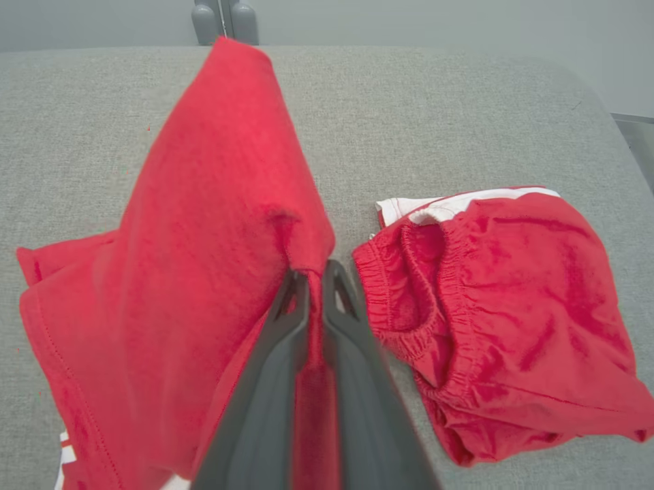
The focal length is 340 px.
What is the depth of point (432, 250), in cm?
21.8
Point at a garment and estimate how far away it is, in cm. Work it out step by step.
Location: (485, 273)
Edges: (453, 196), (548, 446)
Apparent size = √((548 − 453)² + (446 − 196)²) = 267 px
True size ≈ 17.1 cm
Depth = focal length × true size / apparent size = 340 × 17.1 / 267 = 21.8 cm
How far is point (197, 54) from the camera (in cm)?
33.3
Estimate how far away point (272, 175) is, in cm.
10.0
